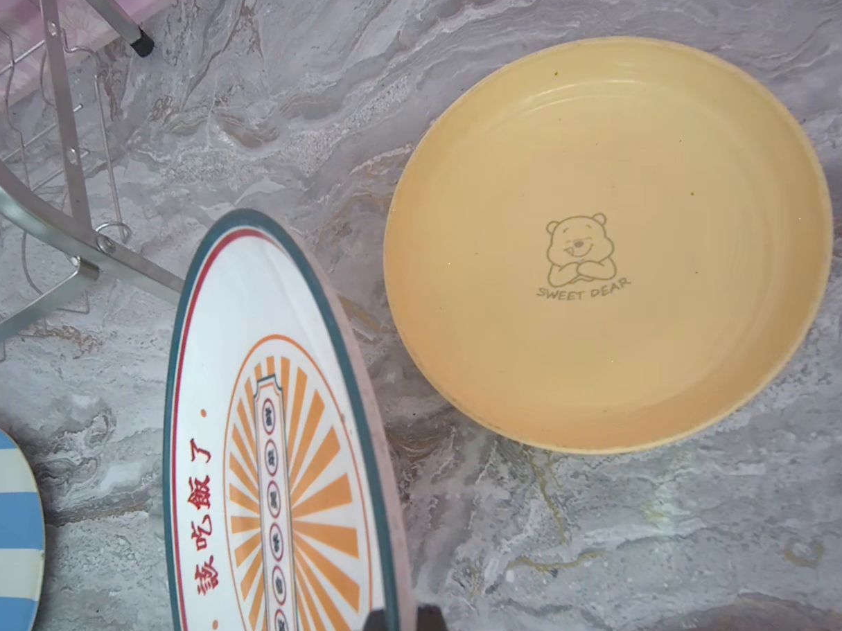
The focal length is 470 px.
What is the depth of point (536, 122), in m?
0.26
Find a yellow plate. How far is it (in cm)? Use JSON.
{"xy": [610, 244], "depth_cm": 24.4}
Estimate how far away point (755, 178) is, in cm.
21.6
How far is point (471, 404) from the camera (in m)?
0.23
